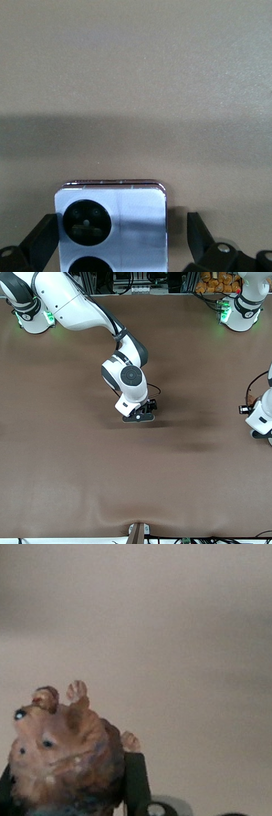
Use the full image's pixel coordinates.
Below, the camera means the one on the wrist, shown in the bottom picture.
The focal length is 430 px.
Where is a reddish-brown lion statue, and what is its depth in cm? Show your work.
Pixel: (65, 765)
Opposite edges: (11, 786), (122, 786)
Apparent size = 122 - 11 = 111 px
True size: about 3.2 cm
Depth = focal length * true size / apparent size = 430 * 3.2 / 111 = 12.4 cm
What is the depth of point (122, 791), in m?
0.134
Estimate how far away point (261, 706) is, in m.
0.361
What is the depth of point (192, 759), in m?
0.391
